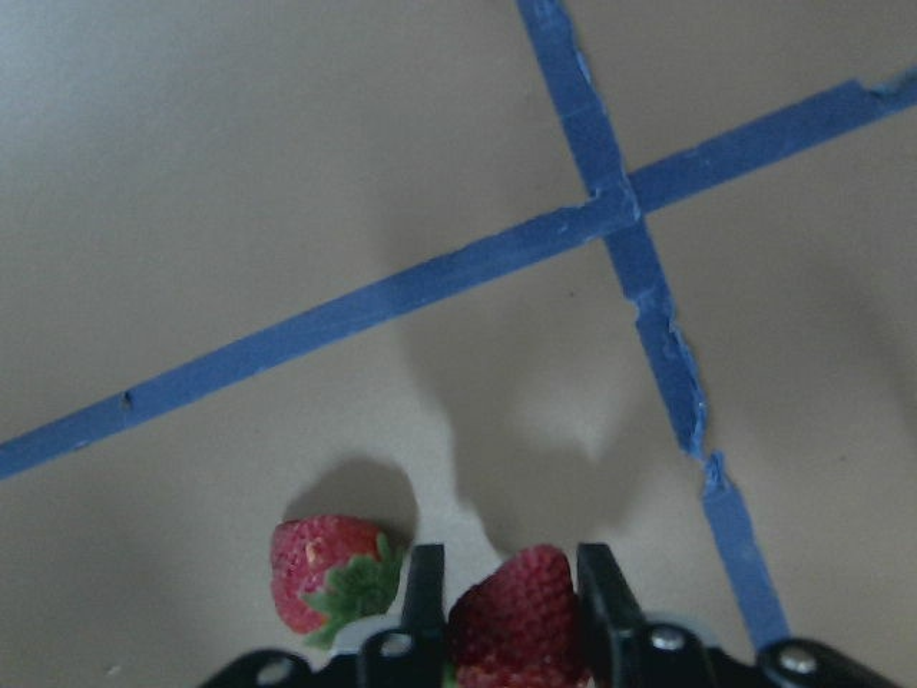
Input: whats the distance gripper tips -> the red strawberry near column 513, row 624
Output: 0.6 inches
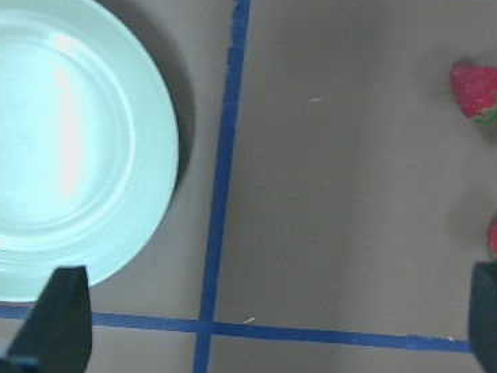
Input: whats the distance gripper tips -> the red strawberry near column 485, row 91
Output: 9.3 inches
